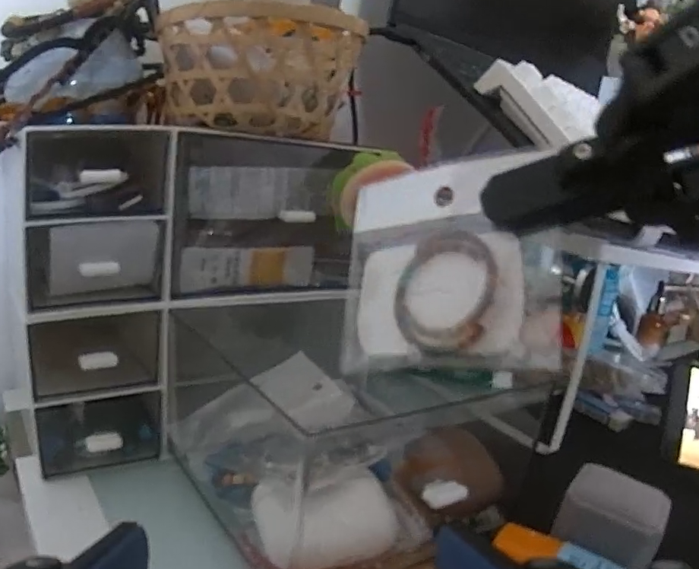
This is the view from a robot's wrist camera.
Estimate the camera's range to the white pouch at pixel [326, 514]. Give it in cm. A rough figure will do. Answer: 21
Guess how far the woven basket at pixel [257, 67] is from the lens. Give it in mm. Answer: 269
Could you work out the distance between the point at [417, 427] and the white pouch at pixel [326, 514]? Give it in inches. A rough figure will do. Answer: 2
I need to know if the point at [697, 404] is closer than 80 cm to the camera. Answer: Yes.
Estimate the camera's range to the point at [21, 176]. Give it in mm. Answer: 228
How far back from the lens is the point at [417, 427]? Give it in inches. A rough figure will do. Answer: 8
